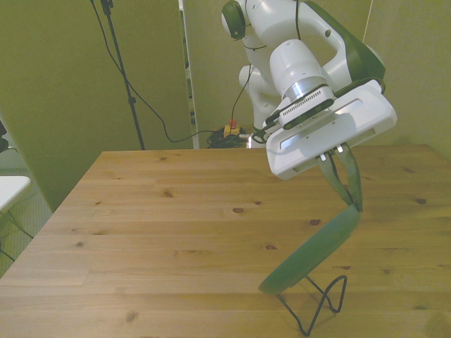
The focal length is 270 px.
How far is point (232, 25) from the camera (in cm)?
76.0
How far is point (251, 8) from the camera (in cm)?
63.2
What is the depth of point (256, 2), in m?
0.620
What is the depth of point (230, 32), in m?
0.789
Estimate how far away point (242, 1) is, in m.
0.657
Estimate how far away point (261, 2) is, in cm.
62.0
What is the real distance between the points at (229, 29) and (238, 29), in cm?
2.7
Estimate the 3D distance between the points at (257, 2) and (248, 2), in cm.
2.8
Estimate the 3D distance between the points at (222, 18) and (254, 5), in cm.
17.5
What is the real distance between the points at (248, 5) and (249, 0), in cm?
1.2
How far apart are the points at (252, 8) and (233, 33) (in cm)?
16.6
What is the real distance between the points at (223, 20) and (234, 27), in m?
0.039
